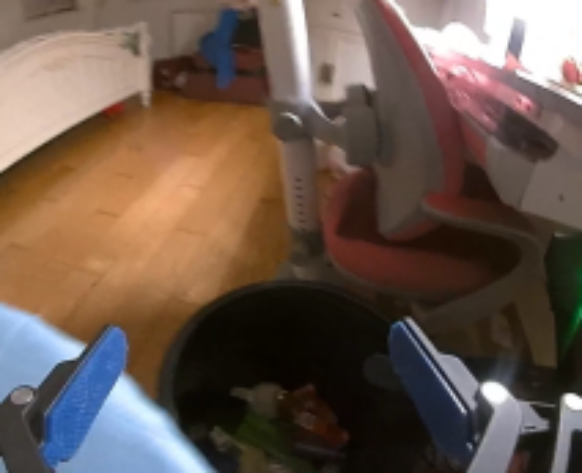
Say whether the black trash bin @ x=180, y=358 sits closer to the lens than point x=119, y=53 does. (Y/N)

Y

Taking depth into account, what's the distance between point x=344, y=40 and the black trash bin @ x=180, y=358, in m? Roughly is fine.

2.17

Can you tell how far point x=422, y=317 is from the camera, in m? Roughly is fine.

0.53

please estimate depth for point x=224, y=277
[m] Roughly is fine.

1.00

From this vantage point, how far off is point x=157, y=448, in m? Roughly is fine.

0.13

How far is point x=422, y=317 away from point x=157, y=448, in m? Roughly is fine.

0.49

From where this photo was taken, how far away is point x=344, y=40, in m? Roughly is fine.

1.88

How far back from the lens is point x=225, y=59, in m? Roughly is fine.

2.18

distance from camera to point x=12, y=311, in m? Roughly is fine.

0.18

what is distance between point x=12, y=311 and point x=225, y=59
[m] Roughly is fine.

2.45

